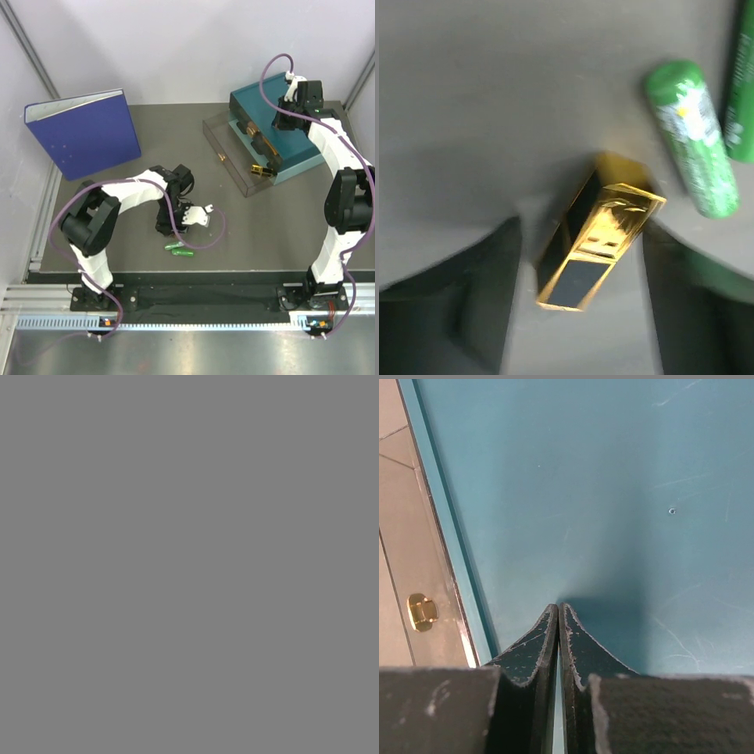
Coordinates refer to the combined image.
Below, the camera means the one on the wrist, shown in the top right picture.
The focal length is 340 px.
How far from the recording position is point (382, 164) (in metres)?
0.13

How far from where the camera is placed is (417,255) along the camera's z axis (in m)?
0.16

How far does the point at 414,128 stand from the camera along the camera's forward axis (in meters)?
0.12

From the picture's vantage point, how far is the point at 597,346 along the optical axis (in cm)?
23.3

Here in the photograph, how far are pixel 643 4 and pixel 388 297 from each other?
10.4 cm

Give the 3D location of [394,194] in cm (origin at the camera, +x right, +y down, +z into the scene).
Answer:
(-6.8, 0.3, 13.4)

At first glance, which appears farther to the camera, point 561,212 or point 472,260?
point 561,212

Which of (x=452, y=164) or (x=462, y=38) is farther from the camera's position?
(x=452, y=164)

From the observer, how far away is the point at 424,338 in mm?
62

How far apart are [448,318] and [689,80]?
9.5 cm

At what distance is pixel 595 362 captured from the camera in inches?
9.72

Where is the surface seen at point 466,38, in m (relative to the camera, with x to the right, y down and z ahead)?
(-0.031, -0.046, 0.103)

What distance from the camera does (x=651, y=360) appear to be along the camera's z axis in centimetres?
25.3

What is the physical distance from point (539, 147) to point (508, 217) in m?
0.04

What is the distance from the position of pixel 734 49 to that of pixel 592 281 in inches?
4.16

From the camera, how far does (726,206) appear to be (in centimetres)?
13.7

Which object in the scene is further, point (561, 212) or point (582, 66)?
point (561, 212)
